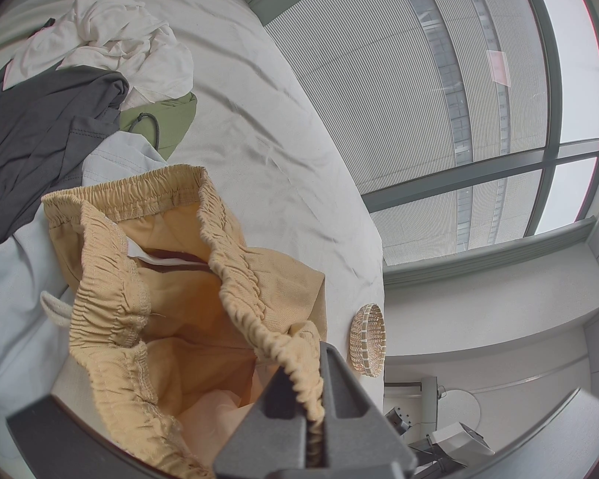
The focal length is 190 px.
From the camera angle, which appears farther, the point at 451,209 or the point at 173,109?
the point at 451,209

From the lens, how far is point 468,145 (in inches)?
37.75

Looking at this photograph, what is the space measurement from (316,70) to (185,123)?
3.409ft

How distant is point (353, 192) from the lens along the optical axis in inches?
44.47

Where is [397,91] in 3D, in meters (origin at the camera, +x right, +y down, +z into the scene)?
(0.564, -0.883, 0.874)

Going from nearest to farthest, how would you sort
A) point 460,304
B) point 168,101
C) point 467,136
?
point 168,101 < point 467,136 < point 460,304

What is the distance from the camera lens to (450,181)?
3.596 ft

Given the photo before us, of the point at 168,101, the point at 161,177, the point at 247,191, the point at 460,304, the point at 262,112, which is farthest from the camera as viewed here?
the point at 460,304

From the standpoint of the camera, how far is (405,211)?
141.6 centimetres

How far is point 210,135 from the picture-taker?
310mm

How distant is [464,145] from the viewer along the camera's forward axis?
97.0 centimetres

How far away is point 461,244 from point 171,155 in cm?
217.2

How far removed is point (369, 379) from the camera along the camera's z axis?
687mm

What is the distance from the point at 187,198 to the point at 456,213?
5.952 ft

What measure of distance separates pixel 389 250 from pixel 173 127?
75.75 inches

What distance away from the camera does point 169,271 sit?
155 mm

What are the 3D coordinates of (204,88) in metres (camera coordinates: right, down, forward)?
(-0.196, -0.305, 0.303)

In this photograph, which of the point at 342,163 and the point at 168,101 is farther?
the point at 342,163

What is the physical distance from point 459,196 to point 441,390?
223.0 cm

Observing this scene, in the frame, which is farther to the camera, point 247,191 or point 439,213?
point 439,213

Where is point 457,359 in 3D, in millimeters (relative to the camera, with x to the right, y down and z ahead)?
(1806, 1375, 1532)

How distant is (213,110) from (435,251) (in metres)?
2.054

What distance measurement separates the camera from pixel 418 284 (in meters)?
1.876
